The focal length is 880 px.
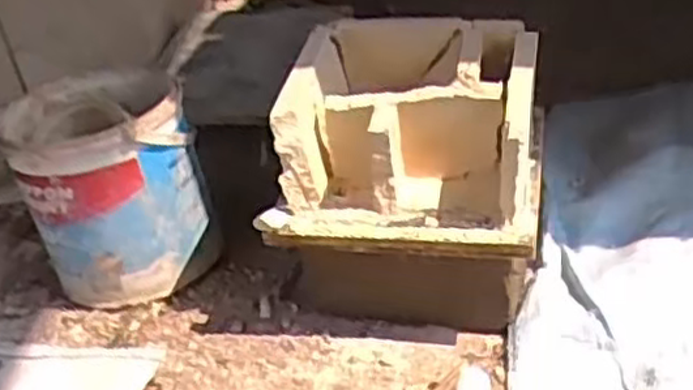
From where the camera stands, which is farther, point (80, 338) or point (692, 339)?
point (80, 338)

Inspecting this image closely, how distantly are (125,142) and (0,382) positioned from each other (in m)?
0.249

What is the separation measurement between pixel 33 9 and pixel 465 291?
0.751m

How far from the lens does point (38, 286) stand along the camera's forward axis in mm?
961

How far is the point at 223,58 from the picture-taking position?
1211 millimetres

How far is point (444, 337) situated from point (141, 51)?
2.172ft

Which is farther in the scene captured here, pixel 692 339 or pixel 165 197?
pixel 165 197

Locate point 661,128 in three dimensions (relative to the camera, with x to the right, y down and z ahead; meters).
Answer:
(0.374, -0.080, 1.023)

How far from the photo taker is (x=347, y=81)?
87.2 centimetres

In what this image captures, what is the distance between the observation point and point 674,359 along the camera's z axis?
74.7cm

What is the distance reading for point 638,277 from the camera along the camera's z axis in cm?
82.2

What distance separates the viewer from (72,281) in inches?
35.70

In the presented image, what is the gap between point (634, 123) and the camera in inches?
40.95

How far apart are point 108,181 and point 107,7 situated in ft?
1.503

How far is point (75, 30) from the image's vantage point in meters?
1.238

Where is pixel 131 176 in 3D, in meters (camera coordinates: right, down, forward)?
(-0.199, -0.016, 0.846)

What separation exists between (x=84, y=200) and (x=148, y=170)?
65mm

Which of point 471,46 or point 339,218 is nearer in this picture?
point 339,218

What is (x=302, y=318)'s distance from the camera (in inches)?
33.80

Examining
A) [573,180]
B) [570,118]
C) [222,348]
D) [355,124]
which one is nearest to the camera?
[355,124]

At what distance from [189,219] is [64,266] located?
0.427 ft

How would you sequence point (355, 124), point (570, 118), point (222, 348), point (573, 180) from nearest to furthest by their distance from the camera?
point (355, 124) < point (222, 348) < point (573, 180) < point (570, 118)

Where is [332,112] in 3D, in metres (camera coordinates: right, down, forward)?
(-0.012, -0.072, 0.787)
